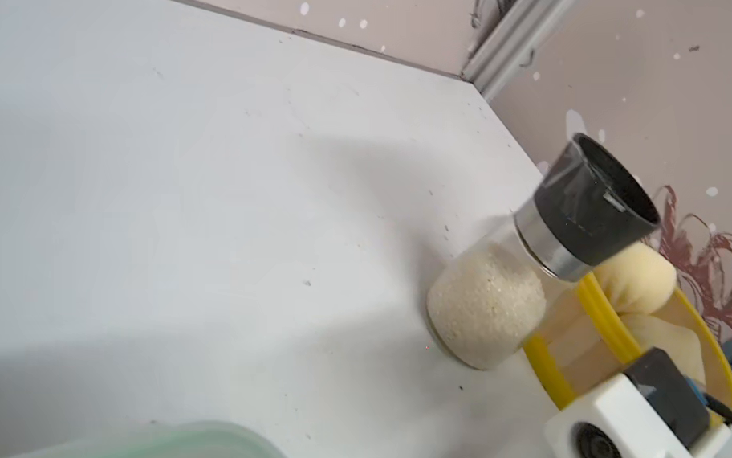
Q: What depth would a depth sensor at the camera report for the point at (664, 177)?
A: Around 59.4cm.
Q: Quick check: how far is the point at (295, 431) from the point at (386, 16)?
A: Straight line: 46.7cm.
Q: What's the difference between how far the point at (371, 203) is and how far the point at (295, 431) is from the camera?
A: Around 13.9cm deeper.
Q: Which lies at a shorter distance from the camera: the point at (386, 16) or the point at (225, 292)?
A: The point at (225, 292) is closest.
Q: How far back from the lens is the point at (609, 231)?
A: The camera is 25.2cm from the point at (609, 231).
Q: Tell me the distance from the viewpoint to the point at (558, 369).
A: Its depth is about 34.2cm.
